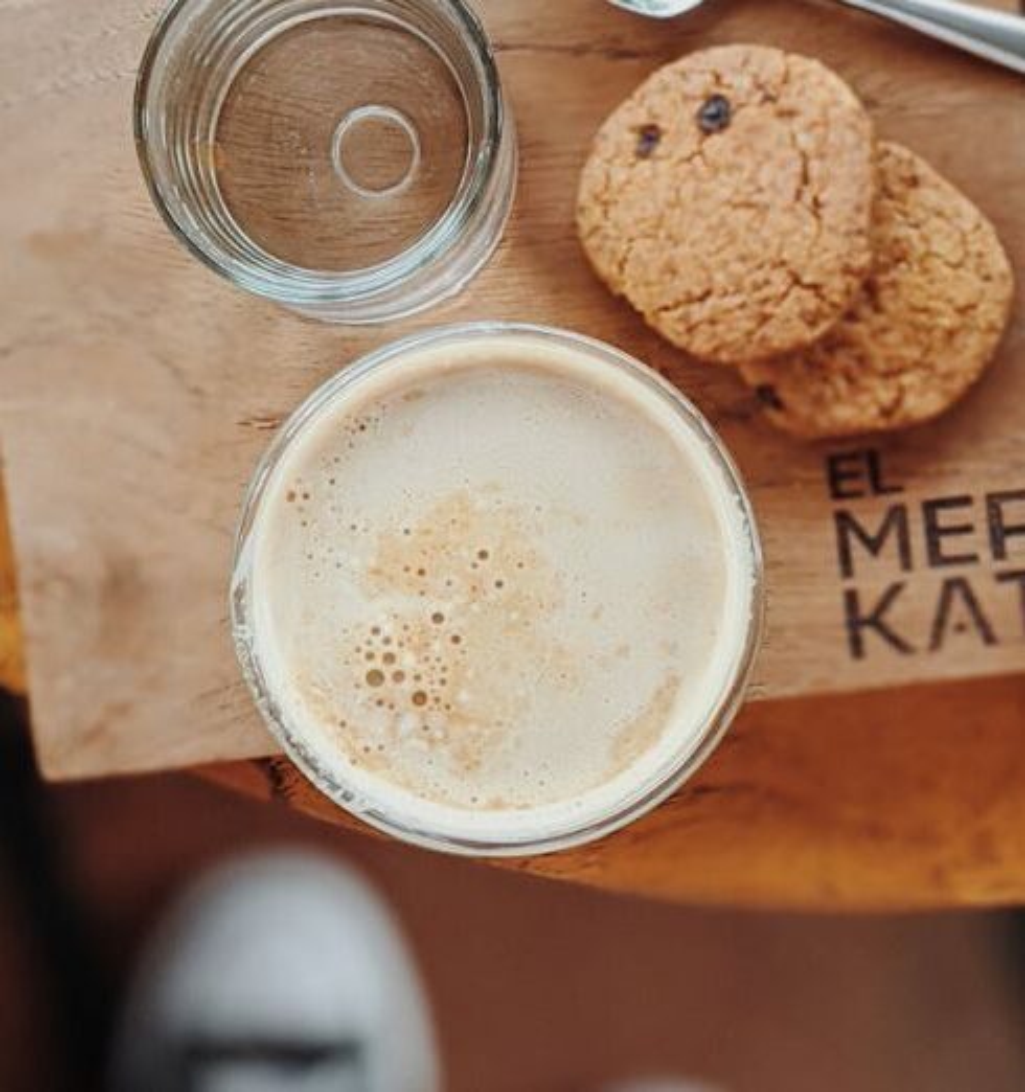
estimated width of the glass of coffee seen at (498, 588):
8.9 centimeters
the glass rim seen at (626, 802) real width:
9.0 centimeters
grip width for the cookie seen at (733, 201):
5.4 centimeters
